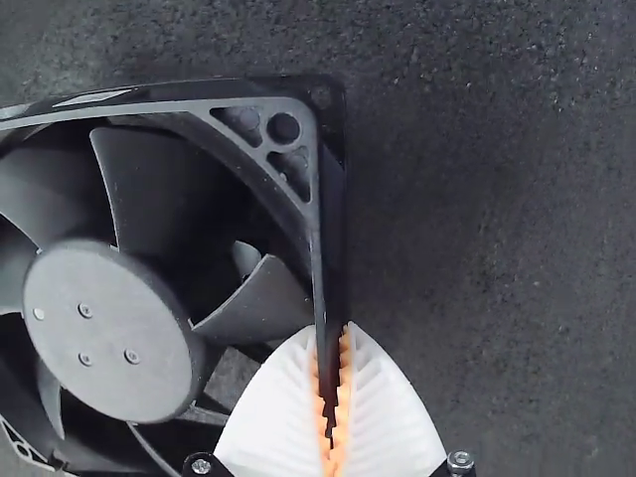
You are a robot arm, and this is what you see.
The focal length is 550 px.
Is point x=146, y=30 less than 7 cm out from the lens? No.
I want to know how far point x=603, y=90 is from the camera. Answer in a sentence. The distance between the lens and point x=603, y=90 is 11.2 cm.
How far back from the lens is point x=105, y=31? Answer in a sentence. The camera's distance to point x=105, y=31 comes out to 12.8 cm.
